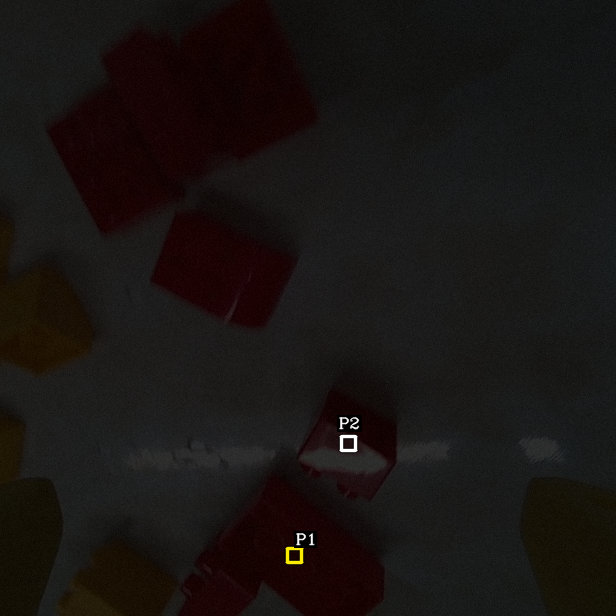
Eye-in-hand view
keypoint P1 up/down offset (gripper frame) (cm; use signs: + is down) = 11
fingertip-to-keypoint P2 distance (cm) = 9
